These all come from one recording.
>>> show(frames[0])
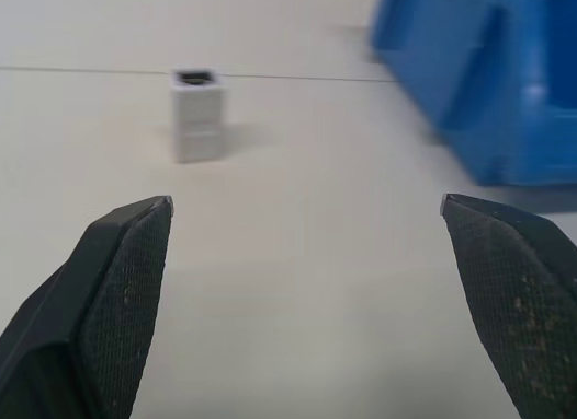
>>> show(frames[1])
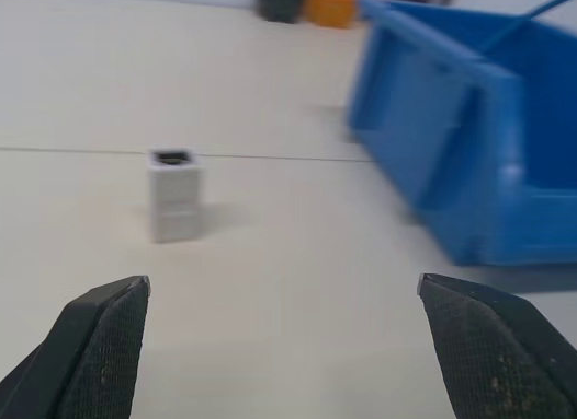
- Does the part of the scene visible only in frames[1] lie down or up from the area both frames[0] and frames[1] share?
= up
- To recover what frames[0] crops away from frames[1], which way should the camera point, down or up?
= up
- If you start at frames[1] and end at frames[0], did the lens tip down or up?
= down
